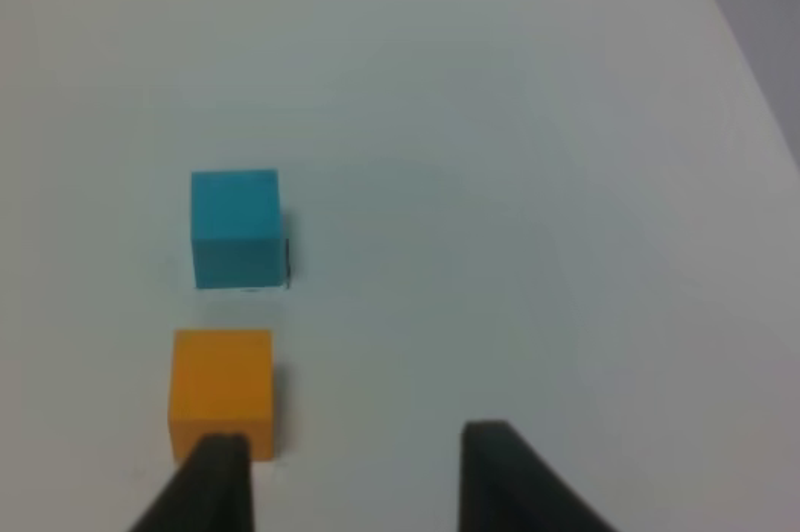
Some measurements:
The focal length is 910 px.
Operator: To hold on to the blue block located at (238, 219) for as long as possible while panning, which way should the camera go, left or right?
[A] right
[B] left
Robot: [B]
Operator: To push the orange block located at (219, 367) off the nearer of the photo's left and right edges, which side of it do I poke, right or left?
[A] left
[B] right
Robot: [B]
